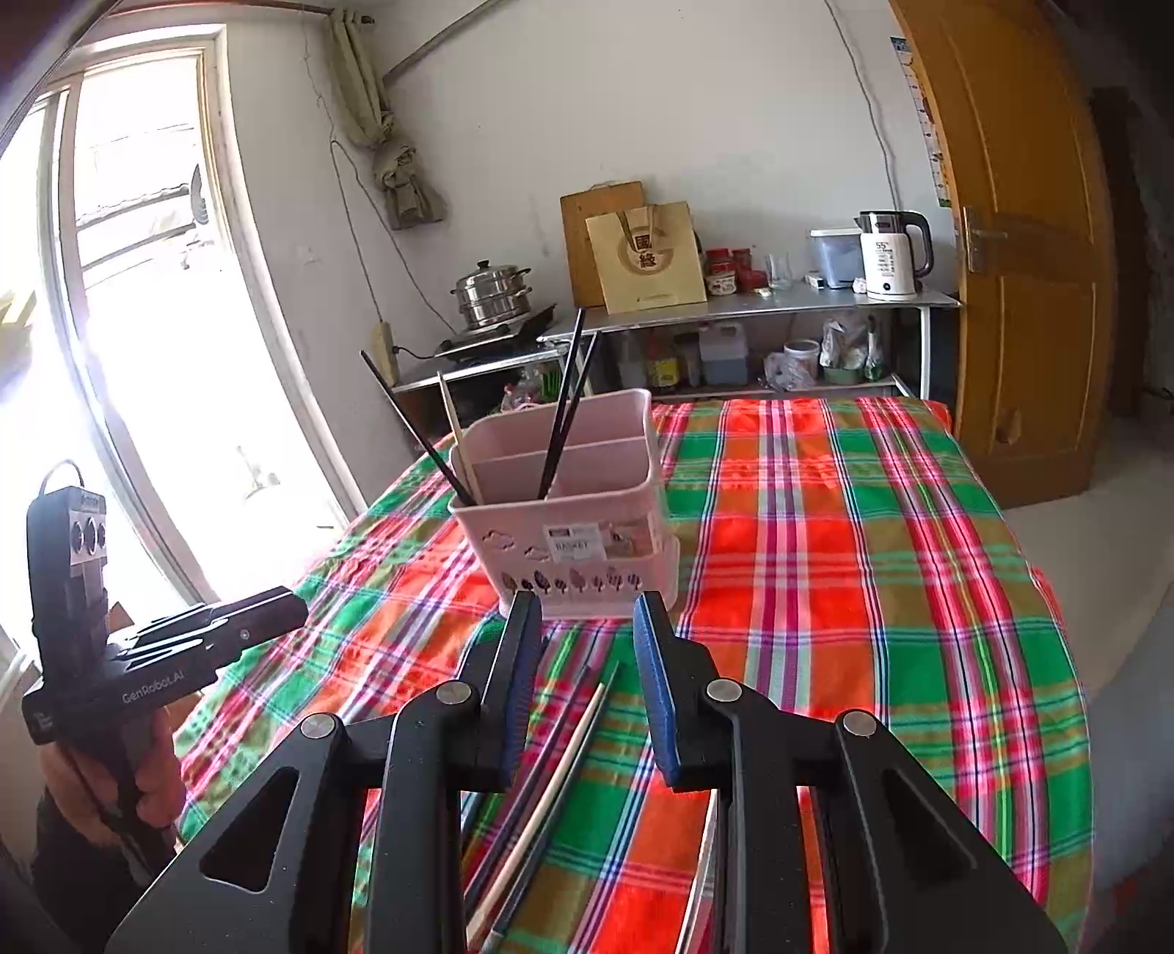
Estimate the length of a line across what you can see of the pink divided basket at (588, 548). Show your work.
Real span: about 17.3 cm
Opposite edges: (540, 406), (582, 619)
Span in the image = sqrt((582 - 540)^2 + (619 - 406)^2) = 217 px
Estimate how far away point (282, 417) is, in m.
1.278
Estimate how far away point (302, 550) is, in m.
2.075
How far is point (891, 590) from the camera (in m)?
0.266
